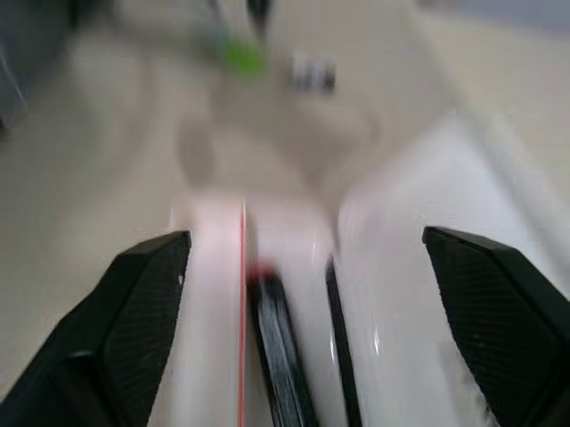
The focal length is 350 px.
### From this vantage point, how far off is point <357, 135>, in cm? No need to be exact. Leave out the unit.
27

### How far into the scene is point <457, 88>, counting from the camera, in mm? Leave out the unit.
349

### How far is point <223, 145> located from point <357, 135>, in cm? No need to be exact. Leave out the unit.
11

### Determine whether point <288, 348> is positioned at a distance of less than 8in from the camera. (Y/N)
Y

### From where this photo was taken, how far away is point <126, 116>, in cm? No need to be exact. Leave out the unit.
24

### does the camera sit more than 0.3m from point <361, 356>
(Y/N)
N

